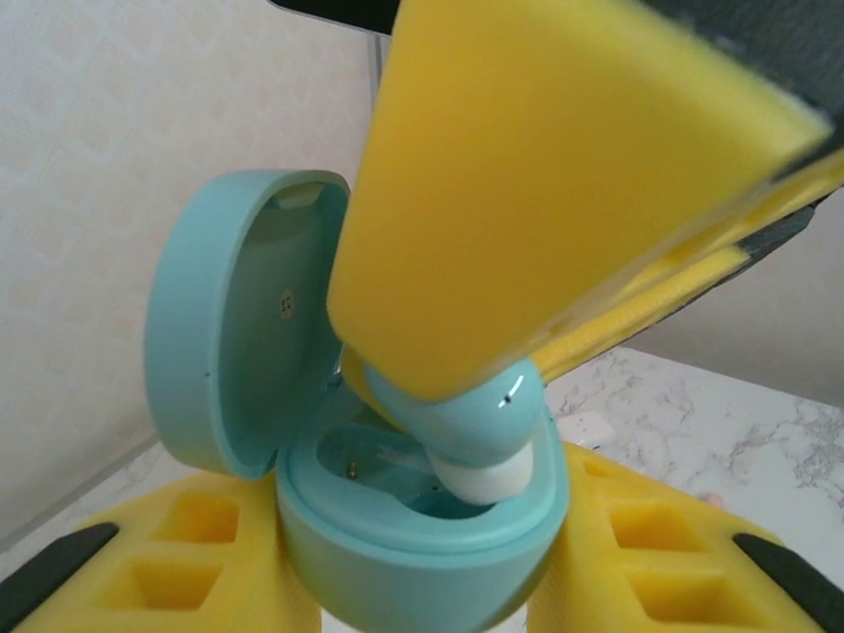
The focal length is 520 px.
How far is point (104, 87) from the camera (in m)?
0.424
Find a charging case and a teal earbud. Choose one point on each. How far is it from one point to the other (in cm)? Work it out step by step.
Charging case: pixel (434, 543), depth ≈ 5.3 cm
Teal earbud: pixel (456, 423), depth ≈ 5.0 cm
Difference across the image ≈ 1.3 cm
Depth difference = 5.3 - 5.0 = 0.3 cm
Straight-line distance = sqrt(difference across the image^2 + depth difference^2) = sqrt(1.3^2 + 0.3^2) = 1.3 cm
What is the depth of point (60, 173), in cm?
41.4
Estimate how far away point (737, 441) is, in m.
0.512
